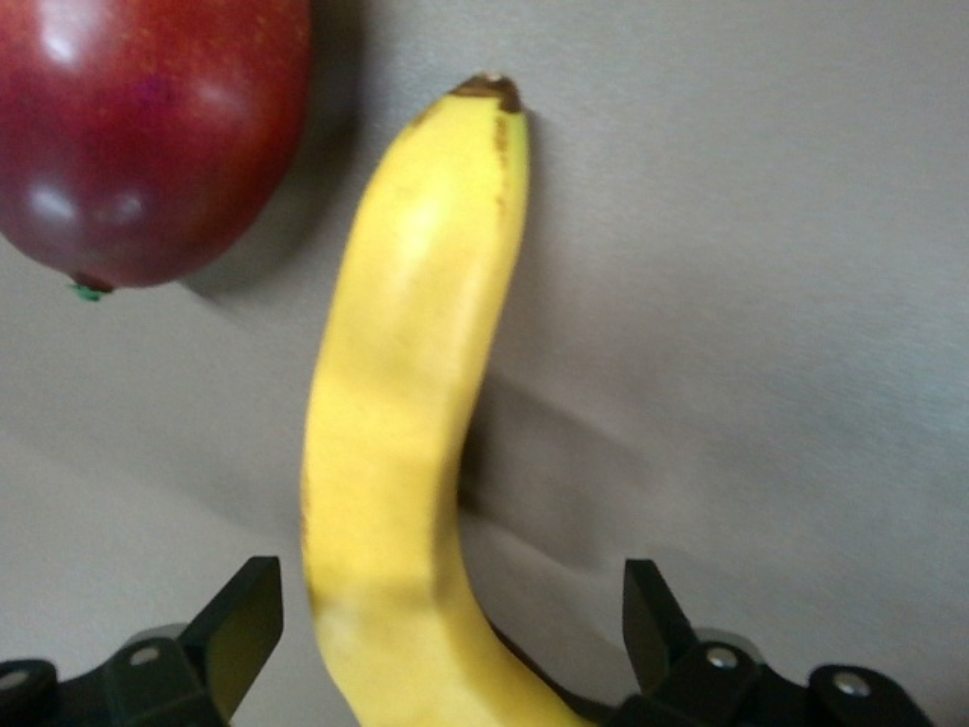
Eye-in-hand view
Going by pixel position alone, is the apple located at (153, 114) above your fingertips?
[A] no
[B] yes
[B]
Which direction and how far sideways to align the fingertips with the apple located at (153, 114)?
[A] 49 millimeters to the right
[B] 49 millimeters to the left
[B]
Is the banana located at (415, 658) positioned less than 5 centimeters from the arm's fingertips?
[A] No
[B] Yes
[B]
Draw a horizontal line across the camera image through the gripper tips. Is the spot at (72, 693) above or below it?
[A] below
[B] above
[A]
